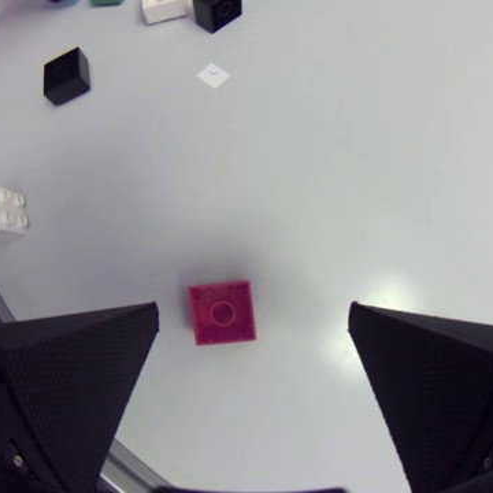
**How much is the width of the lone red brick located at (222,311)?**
3 cm

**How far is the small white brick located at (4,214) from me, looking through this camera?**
15 cm

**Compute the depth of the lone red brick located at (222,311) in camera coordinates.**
16 cm

